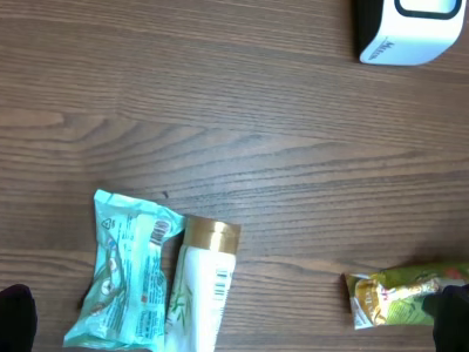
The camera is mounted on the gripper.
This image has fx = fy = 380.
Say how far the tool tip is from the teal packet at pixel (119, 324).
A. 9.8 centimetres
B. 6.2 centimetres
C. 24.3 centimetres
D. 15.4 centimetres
C. 24.3 centimetres
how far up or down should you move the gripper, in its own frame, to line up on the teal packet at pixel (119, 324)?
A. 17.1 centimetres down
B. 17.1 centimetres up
A. 17.1 centimetres down
